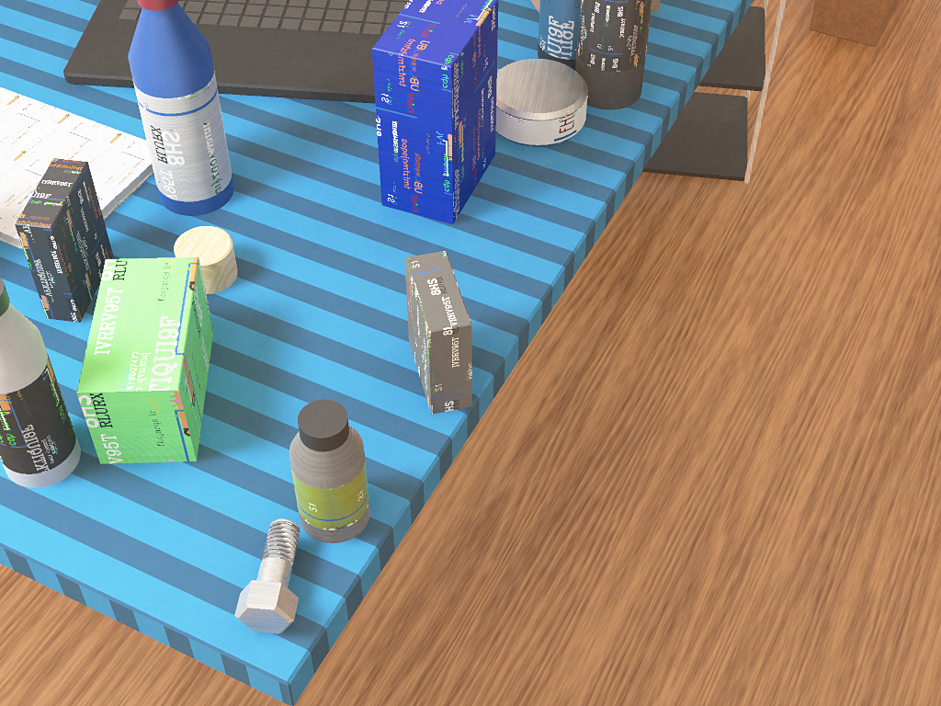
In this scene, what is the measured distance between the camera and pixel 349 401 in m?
0.923

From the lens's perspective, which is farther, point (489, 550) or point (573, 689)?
point (489, 550)

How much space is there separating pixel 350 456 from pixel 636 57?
496mm

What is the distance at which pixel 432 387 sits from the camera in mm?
893

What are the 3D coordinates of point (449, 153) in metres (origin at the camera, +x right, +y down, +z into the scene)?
(-0.016, -0.151, 0.994)

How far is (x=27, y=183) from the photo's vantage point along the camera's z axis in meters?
1.064

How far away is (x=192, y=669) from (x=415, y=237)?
0.945 m

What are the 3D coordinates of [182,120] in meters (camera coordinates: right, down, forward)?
(-0.216, -0.174, 0.985)

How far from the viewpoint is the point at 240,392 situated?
36.53 inches

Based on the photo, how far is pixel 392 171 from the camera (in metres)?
1.030

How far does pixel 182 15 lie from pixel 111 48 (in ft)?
0.879

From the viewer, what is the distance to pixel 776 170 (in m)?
2.460

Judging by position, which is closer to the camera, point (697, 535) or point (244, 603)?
point (244, 603)

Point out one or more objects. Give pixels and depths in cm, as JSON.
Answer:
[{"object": "bottle", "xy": [329, 473], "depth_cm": 79.1}]

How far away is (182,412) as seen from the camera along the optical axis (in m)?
0.848

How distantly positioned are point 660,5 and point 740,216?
115.8 centimetres

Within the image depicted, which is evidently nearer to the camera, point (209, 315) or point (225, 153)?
point (209, 315)

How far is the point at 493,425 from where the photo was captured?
2044 millimetres
